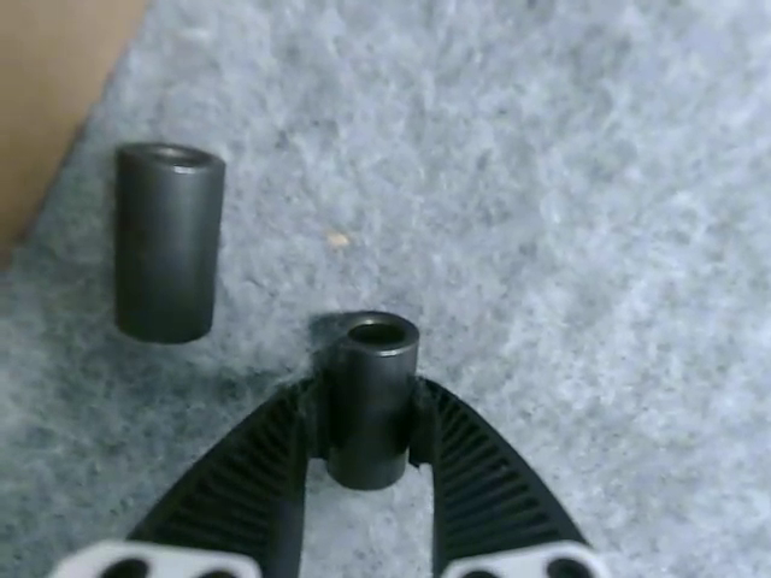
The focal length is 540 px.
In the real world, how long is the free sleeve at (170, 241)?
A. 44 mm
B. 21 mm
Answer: A.
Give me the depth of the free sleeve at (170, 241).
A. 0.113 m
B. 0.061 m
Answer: A.
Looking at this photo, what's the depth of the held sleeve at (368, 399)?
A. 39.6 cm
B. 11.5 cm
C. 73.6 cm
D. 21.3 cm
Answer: B.
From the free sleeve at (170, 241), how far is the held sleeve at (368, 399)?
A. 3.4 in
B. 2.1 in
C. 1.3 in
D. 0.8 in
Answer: B.
